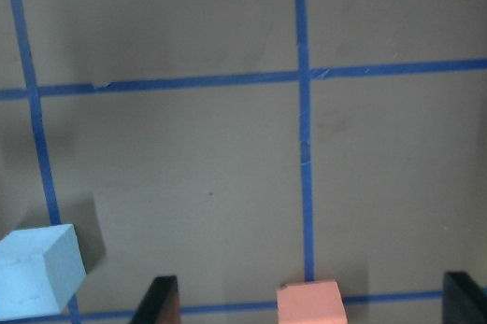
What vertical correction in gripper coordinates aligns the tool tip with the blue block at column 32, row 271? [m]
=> Down: 0.087 meters
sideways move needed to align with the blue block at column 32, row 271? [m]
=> Left: 0.217 meters
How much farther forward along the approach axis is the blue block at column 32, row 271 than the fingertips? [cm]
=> 19.5 centimeters
